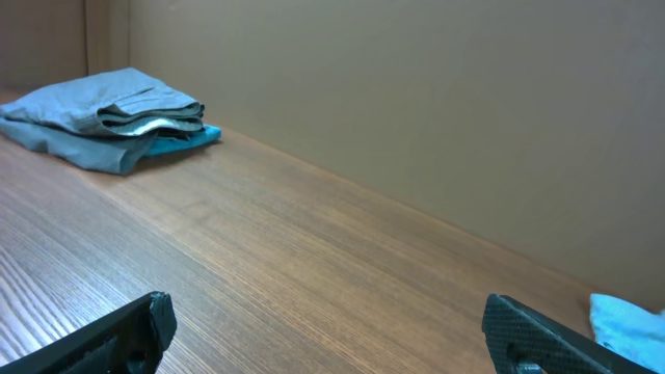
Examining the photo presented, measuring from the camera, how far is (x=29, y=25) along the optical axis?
727 mm

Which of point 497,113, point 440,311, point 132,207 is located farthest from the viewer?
point 497,113

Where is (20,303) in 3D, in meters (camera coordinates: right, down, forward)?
(-0.259, 0.099, 0.281)

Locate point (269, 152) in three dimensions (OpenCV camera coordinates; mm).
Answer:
(-129, -73, 730)

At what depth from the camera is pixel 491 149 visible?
53.5cm

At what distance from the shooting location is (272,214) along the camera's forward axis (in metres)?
0.503

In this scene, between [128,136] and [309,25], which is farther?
[309,25]

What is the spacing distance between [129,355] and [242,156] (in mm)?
618

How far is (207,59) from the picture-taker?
0.776 meters

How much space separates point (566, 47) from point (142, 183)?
2.055 ft

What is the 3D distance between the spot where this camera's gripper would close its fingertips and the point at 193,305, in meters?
0.272

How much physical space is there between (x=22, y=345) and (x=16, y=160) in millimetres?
345

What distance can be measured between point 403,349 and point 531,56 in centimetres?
43.0

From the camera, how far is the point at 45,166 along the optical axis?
1.561 ft

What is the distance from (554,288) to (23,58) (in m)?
1.128

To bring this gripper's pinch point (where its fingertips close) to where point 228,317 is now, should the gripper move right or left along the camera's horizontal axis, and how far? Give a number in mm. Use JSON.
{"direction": "left", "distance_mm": 95}

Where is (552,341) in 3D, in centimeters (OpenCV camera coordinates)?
(4.6, 3.2, 6.8)

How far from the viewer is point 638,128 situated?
1.437 ft

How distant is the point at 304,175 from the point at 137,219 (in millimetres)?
317

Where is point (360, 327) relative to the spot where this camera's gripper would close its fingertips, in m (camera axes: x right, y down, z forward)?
(0.032, 0.110, 0.249)

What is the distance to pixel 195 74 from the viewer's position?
0.809 metres

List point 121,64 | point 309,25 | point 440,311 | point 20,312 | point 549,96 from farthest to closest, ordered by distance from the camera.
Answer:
point 121,64 → point 309,25 → point 549,96 → point 440,311 → point 20,312

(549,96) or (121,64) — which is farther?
(121,64)

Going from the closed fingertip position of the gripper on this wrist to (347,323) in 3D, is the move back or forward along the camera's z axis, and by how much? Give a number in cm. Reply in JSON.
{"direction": "forward", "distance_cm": 25.0}

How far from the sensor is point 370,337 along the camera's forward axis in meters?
0.336

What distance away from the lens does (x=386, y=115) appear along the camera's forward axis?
1.985 feet
